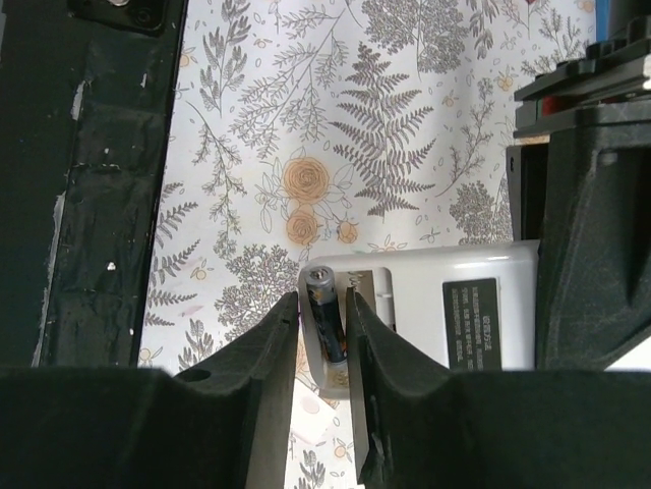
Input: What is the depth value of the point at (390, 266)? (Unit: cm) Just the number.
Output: 13.2
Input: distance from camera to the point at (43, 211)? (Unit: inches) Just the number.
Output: 11.6
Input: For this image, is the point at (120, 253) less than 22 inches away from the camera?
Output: Yes.
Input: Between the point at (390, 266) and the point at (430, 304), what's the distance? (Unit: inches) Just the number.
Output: 0.7
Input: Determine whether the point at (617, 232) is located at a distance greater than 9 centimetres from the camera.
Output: Yes.
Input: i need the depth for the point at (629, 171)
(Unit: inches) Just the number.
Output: 4.0
